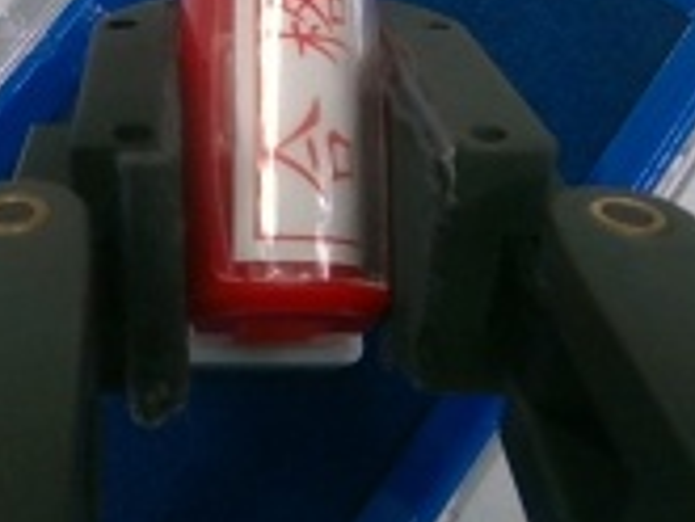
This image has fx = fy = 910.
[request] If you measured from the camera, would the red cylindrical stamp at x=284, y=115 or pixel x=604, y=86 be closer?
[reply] The red cylindrical stamp at x=284, y=115.
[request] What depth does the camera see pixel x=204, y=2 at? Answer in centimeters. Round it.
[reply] 10 centimeters.
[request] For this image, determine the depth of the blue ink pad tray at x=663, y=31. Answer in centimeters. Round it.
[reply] 13 centimeters.
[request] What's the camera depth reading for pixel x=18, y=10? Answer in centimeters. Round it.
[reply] 14 centimeters.
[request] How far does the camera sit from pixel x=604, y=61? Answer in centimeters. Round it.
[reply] 13 centimeters.
